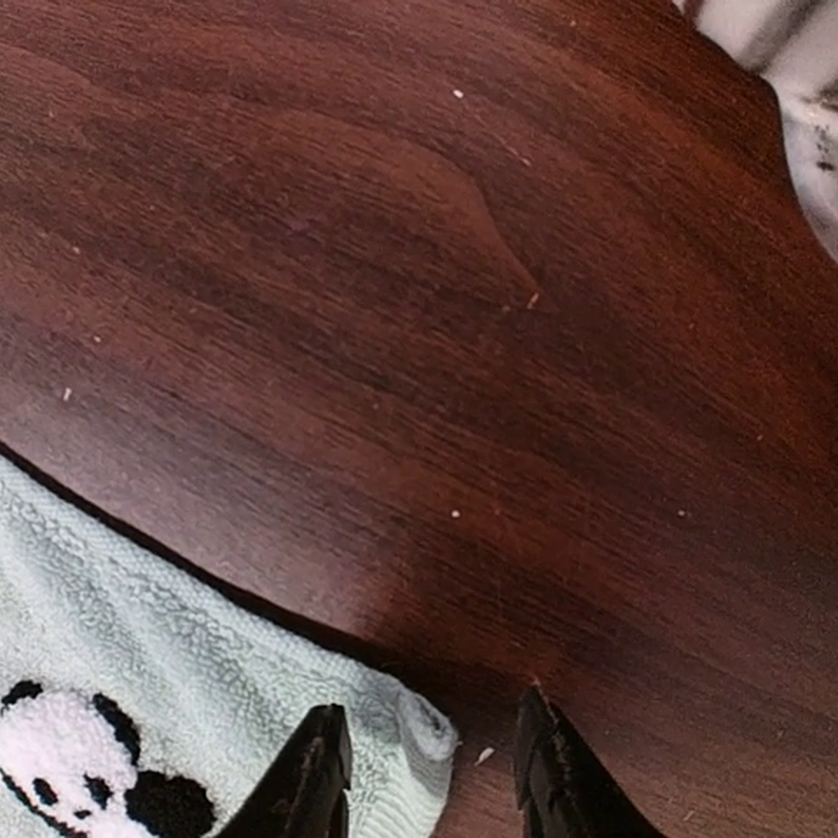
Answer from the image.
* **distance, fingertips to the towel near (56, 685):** 86 mm
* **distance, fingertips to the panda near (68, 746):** 84 mm
